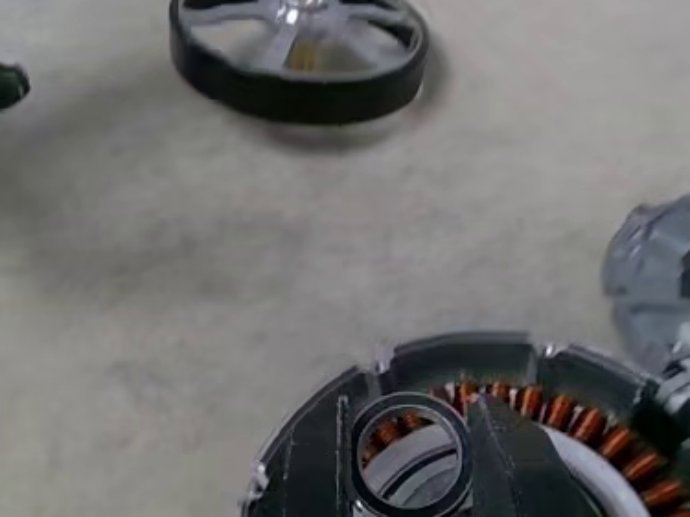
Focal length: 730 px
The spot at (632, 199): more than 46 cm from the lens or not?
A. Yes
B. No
B
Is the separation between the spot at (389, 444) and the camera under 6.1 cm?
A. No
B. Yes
A
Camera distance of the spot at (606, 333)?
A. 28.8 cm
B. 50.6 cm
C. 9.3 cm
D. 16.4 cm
D
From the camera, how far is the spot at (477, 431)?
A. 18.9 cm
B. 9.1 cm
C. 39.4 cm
B
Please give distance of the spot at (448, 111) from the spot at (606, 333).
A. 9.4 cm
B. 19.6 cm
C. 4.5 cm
A
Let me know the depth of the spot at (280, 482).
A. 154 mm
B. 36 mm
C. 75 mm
C
